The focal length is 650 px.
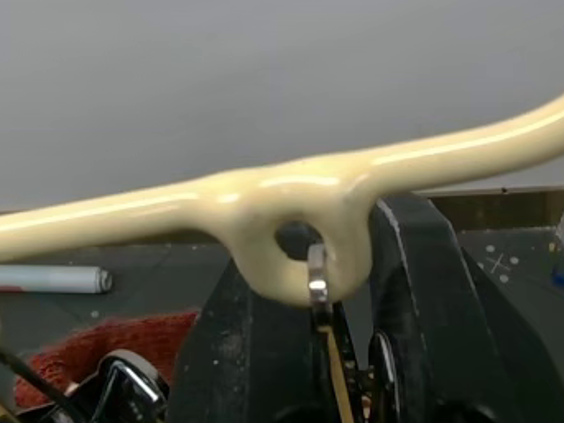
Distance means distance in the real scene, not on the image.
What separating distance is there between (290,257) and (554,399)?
30 millimetres

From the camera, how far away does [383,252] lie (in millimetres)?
80

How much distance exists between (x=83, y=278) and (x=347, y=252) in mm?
925

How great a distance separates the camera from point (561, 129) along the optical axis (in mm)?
70

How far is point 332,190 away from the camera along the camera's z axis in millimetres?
68

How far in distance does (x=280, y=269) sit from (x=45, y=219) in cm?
2.5

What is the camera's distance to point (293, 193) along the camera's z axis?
6.8cm

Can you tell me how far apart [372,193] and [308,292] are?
13 millimetres

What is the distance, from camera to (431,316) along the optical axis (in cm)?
6.8

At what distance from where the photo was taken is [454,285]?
0.234ft

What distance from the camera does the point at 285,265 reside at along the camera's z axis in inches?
2.81

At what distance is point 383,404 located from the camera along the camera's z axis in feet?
0.238

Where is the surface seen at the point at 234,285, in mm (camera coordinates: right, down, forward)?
(-5, 8, 72)

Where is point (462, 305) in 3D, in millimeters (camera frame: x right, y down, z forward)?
(19, 10, 69)
